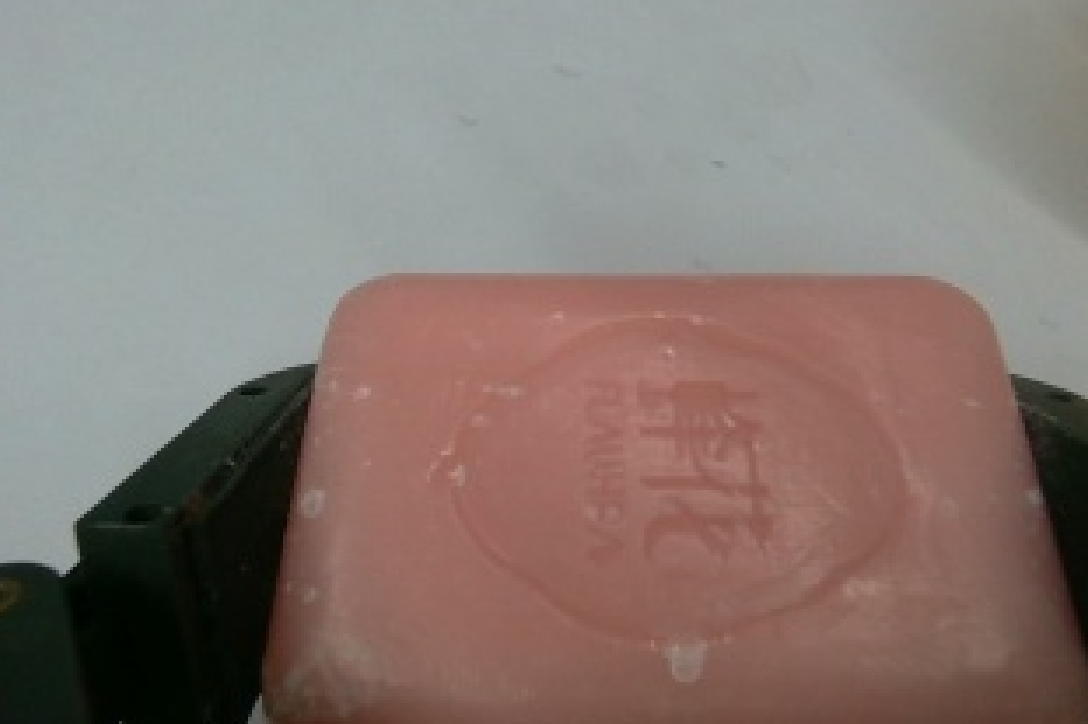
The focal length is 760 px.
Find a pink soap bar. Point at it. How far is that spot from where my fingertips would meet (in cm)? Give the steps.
Where the fingertips would meet: pixel (639, 425), depth ≈ 11.2 cm
Pink soap bar: pixel (669, 554), depth ≈ 6.9 cm
Ahead = object depth - fingertip depth = 6.9 - 11.2 = -4.3 cm
Right of the fingertips ≈ -0.1 cm
Down from the fingertips ≈ 0.9 cm
Distance = √(ahead² + right² + down²) = √((-4.3)² + (-0.1)² + 0.9²) = 4.4 cm
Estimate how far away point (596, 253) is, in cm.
13.0
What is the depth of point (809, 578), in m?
0.068
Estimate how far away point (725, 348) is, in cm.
7.9
